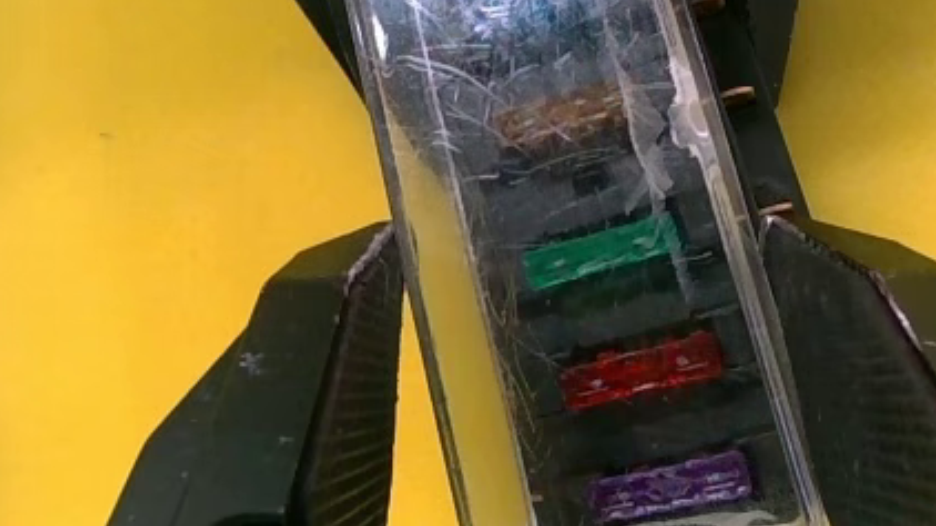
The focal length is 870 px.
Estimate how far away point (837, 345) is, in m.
0.082
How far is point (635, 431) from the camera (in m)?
0.099
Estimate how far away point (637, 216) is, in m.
0.106
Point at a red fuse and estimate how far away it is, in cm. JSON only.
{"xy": [624, 373], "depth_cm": 10.0}
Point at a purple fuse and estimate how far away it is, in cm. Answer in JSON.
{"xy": [708, 480], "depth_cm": 9.5}
